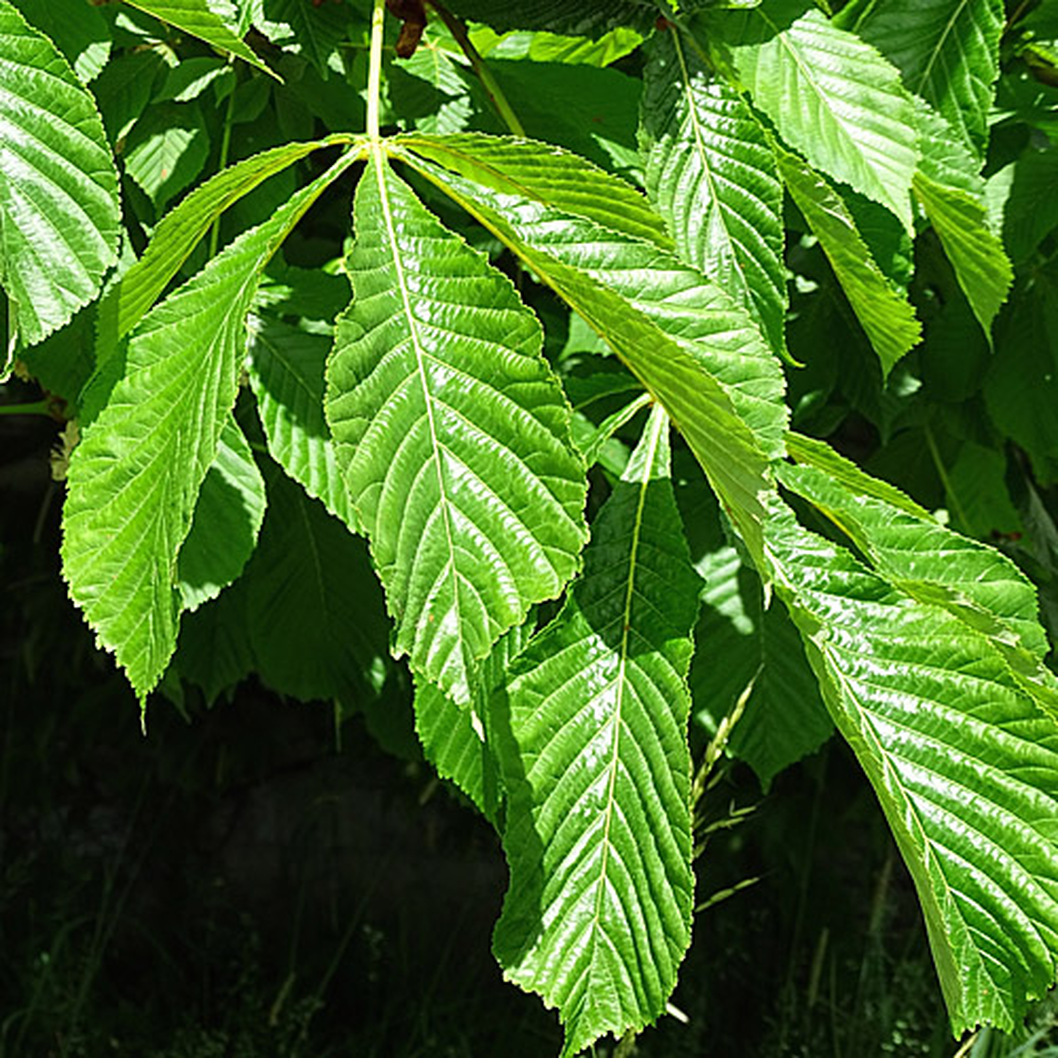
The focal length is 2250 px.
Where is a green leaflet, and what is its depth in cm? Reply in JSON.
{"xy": [604, 771], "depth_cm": 59.9}
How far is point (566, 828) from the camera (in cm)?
59.6
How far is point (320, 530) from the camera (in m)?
0.859
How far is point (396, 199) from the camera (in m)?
0.564
